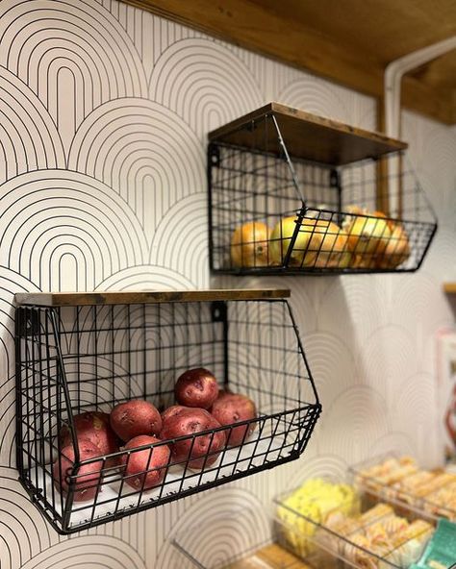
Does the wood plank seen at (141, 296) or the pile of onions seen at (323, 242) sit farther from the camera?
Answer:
the pile of onions
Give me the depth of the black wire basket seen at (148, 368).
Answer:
~114.2 centimeters
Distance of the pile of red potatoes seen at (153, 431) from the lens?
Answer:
~101.4 centimeters
